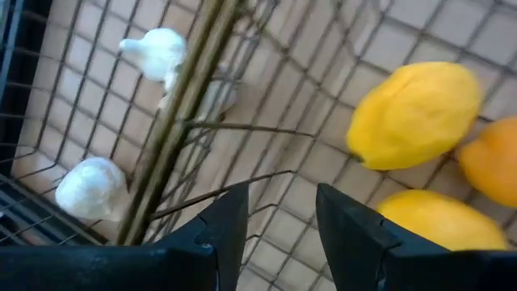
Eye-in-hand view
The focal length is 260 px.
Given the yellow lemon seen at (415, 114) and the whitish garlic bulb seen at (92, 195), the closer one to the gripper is the yellow lemon.
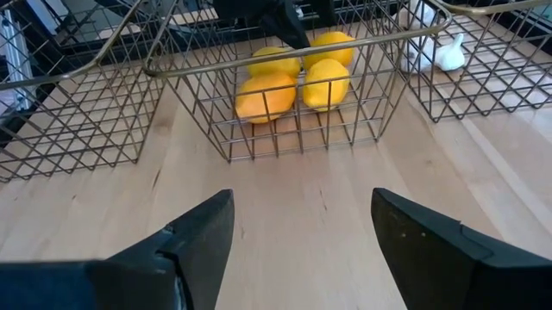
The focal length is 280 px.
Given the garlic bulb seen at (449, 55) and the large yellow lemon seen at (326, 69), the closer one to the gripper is the large yellow lemon.
